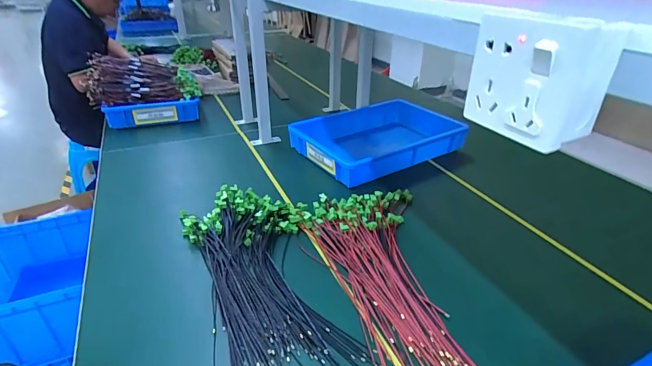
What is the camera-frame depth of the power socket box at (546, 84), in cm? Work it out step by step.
Edge pixels: (463, 115), (628, 25)
Real size across the line of sight ~ 14.3 cm
Apparent size = sqrt((628 - 463)**2 + (115 - 25)**2) = 188 px
Focal length ~ 370 px
Depth = focal length * real size / apparent size = 370 * 14.3 / 188 = 28.1 cm
